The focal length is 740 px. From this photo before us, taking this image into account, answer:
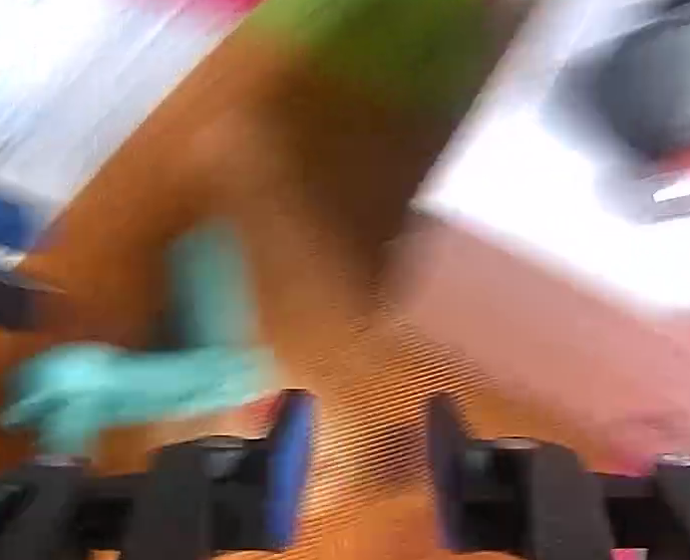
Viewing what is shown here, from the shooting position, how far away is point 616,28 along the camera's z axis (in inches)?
11.15

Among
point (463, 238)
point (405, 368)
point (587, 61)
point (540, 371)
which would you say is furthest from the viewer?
point (587, 61)

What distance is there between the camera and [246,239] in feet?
0.793

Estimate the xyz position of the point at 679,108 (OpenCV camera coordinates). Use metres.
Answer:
(0.123, -0.062, 0.249)

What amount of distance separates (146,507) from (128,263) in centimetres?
16.4

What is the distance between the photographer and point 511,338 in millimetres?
199

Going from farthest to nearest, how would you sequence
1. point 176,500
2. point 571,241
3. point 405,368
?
1. point 571,241
2. point 405,368
3. point 176,500

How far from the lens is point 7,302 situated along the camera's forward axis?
0.169 metres

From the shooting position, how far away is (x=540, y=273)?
17.4cm

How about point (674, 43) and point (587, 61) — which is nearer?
point (674, 43)

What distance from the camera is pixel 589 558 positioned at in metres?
0.070

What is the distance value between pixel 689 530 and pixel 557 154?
0.706 feet

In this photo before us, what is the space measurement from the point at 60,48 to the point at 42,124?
0.040m

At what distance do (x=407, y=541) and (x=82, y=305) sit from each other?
12.2cm

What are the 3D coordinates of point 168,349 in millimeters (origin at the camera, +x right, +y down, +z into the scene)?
(-53, 21, 220)

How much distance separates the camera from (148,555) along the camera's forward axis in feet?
0.223

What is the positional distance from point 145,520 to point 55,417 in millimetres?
126

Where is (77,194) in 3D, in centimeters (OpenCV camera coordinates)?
(-9.2, -2.8, 24.4)

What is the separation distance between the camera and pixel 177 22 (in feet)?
0.948

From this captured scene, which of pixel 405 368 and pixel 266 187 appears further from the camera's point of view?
pixel 266 187

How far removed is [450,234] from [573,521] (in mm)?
109

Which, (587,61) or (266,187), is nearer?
(266,187)

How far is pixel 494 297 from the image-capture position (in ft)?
0.622
